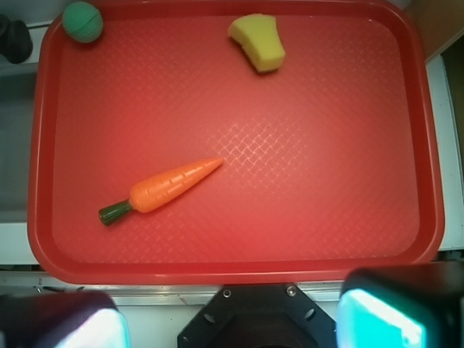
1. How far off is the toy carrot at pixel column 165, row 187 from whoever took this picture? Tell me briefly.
Approximately 0.274 m.
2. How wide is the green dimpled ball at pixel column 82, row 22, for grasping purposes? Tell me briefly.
roughly 0.043 m
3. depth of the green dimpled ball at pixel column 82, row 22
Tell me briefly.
Looks like 0.277 m.
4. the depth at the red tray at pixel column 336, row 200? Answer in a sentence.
The camera is 0.295 m from the red tray at pixel column 336, row 200.
